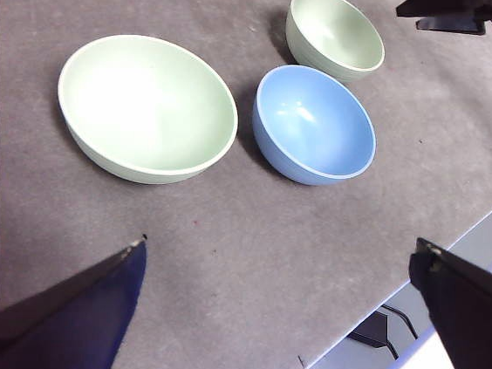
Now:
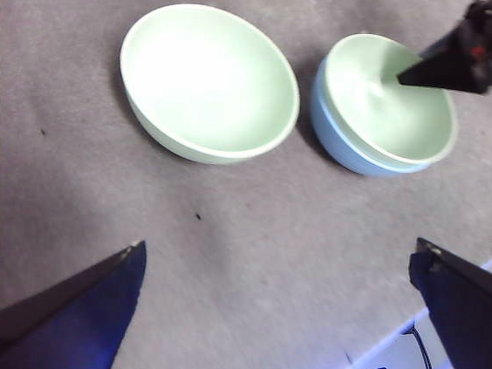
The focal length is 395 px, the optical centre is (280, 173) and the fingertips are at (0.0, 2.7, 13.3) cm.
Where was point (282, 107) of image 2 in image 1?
[222, 125]
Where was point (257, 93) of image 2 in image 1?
[200, 114]
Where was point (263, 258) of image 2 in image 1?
[213, 272]
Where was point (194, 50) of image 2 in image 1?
[135, 78]
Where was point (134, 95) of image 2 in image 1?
[74, 123]
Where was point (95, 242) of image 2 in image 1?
[40, 268]
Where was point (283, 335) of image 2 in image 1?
[235, 344]
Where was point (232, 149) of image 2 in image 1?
[177, 167]
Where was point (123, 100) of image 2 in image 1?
[64, 129]
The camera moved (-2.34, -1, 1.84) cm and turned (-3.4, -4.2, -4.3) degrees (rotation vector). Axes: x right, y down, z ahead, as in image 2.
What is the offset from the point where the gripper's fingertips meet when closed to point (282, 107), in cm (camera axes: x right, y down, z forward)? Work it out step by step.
Same point in image 1: (222, 125)
Lens distortion: small
Without the rotation = (222, 125) rotated by (3.4, 4.2, 4.3) degrees = (256, 98)
Disparity in x = 256 − 282 = -26 px
Pixels from centre = 256 − 280 = -24 px
Depth = (focal length × move right − pixels from centre × move ahead) ÷ disparity = (395 × (-2.34) − (-24) × 1.84) ÷ (-26) = (-924.3 − (-44.16)) ÷ (-26) = -880.14 ÷ (-26) = 33.9 cm
Right of the camera = (x − centre x) × depth ÷ focal length = (282 − 280) × 33.9 ÷ 395 = 0.2 cm
Down from the camera = (y − centre y) × depth ÷ focal length = (107 − 173) × 33.9 ÷ 395 = -5.7 cm
From the fingertips = (right, down, depth) − fingertips = (0.2, -5.7, 33.9) − (0.0, 2.7, 13.3) = (0.2, -8.4, 20.6) cm
If I closed now, would that point be between the fingertips? no
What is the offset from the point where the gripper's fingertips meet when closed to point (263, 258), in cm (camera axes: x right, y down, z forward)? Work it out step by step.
Same point in image 1: (213, 272)
Lens distortion: small
Without the rotation = (213, 272) rotated by (3.4, 4.2, 4.3) degrees = (237, 242)
Disparity in x = 237 − 263 = -26 px
Pixels from centre = 237 − 280 = -43 px
Depth = (focal length × move right − pixels from centre × move ahead) ÷ disparity = (395 × (-2.34) − (-43) × 1.84) ÷ (-26) = (-924.3 − (-79.12)) ÷ (-26) = -845.18 ÷ (-26) = 32.5 cm
Right of the camera = (x − centre x) × depth ÷ focal length = (263 − 280) × 32.5 ÷ 395 = -1.4 cm
Down from the camera = (y − centre y) × depth ÷ focal length = (258 − 173) × 32.5 ÷ 395 = 7.0 cm
From the fingertips = (right, down, depth) − fingertips = (-1.4, 7.0, 32.5) − (0.0, 2.7, 13.3) = (-1.4, 4.3, 19.2) cm
If I closed now, would that point be between the fingertips? no
